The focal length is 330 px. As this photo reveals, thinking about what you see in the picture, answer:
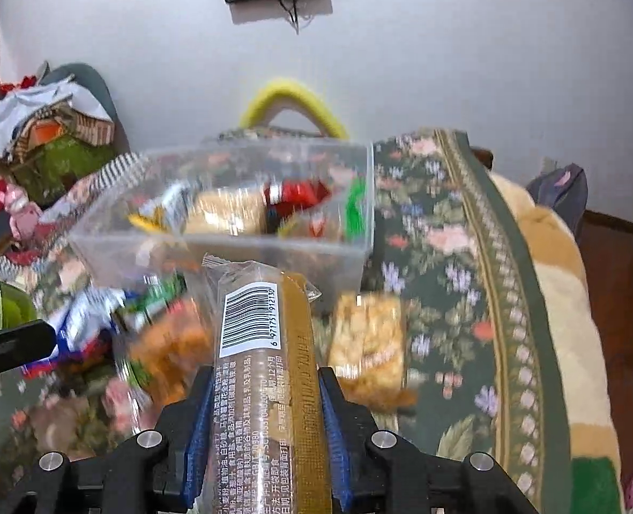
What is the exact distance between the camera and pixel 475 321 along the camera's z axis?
23.0 centimetres

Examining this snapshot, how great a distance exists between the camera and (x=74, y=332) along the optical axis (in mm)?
179

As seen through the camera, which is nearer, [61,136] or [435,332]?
[435,332]

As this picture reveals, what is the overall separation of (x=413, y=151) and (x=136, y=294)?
1.541 ft

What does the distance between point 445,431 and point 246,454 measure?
142 millimetres

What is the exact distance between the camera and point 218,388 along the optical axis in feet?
0.299

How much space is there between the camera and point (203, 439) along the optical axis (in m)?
0.072

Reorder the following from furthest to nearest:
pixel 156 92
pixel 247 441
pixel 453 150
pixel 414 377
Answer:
pixel 156 92 → pixel 453 150 → pixel 414 377 → pixel 247 441

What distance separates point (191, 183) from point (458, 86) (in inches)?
51.93

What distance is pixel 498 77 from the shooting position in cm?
110.7

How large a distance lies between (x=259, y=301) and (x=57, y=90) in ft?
5.894

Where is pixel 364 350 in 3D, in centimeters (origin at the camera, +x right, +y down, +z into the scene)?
(2.8, 5.2, 18.3)

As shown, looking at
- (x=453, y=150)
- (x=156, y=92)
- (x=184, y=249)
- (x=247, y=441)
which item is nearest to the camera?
(x=247, y=441)

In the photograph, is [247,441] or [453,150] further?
[453,150]

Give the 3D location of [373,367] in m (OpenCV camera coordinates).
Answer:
(0.033, 0.059, 0.173)

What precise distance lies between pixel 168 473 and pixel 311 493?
0.037 meters

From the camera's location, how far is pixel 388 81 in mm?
1231

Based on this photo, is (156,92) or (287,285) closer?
(287,285)

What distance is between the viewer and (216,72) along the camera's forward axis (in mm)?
1283

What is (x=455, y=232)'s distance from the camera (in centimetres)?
32.5

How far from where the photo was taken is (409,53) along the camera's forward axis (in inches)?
44.75

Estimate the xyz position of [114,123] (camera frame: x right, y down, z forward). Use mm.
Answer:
(-983, -720, 1364)

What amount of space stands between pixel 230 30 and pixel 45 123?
937 millimetres
